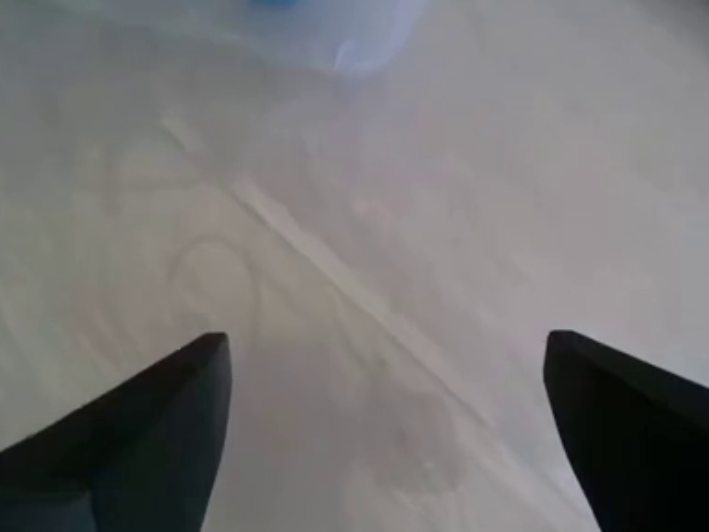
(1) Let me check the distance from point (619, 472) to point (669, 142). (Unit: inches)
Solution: 7.0
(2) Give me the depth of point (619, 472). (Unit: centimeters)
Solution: 8.6
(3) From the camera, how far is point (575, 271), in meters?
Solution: 0.212
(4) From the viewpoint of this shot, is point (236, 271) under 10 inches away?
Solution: yes
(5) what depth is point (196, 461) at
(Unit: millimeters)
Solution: 86
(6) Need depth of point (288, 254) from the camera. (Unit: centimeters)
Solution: 20.1
